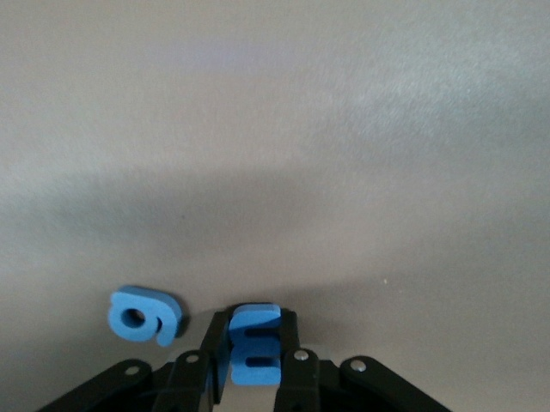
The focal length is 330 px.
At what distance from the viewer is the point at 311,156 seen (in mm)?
151

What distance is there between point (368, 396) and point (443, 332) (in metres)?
0.085

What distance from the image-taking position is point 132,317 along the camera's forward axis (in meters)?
0.163

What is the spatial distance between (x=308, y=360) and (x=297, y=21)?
0.136 meters

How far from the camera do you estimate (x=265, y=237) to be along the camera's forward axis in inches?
6.18

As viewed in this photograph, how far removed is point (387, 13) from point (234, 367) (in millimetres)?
169

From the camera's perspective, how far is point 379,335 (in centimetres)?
16.3

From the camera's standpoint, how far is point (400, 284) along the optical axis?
0.521 feet

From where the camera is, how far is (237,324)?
147 millimetres

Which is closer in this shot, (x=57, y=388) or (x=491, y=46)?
(x=491, y=46)

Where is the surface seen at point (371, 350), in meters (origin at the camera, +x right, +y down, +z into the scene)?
(0.047, 0.071, 0.164)

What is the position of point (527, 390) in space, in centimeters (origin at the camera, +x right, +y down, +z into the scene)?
(12.5, 9.2, 16.5)

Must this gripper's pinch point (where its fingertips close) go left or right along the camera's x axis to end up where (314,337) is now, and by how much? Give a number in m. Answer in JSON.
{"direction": "right", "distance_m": 0.030}

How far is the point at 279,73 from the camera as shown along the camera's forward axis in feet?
0.478

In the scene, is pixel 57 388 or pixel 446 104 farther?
pixel 57 388

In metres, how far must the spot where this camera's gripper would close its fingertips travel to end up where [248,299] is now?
0.015

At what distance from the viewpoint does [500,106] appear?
145 millimetres

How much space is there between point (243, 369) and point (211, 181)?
8.6cm

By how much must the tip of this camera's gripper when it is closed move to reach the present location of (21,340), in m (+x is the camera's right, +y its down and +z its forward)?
(-0.120, 0.008, 0.005)

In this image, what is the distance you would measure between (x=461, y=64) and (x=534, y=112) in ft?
0.127

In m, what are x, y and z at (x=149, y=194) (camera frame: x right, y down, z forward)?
(-0.060, -0.006, 0.155)

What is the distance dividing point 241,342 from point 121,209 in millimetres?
84

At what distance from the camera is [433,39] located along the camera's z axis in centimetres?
14.2

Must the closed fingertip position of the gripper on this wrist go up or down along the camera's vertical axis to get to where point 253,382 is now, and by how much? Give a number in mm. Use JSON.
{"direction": "down", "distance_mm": 20}
